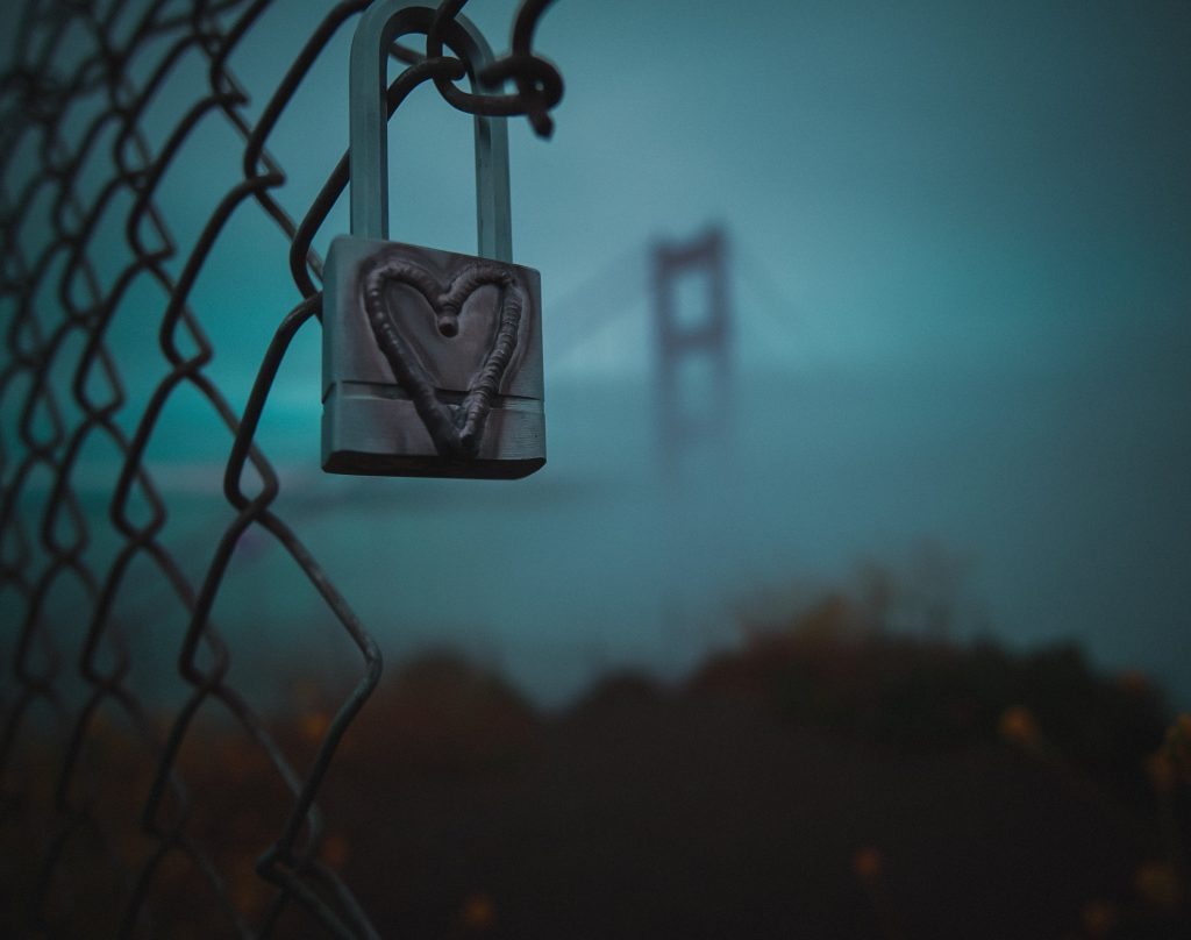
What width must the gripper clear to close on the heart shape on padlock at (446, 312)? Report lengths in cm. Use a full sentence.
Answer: The width across the heart shape on padlock at (446, 312) works out to 2.5 cm.
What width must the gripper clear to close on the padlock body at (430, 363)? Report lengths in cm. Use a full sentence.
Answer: The width across the padlock body at (430, 363) works out to 4.7 cm.
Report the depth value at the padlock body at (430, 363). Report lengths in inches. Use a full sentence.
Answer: The padlock body at (430, 363) sits 6.4 in from the camera.
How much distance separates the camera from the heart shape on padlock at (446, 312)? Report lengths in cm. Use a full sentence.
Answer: The camera sees the heart shape on padlock at (446, 312) at a depth of 16.5 cm.
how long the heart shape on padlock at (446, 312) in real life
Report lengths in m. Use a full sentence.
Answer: The estimated length of the heart shape on padlock at (446, 312) is 0.036 m.
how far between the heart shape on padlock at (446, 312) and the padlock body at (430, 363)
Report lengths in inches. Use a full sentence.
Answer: Between the heart shape on padlock at (446, 312) and the padlock body at (430, 363), the distance is 0.4 in.
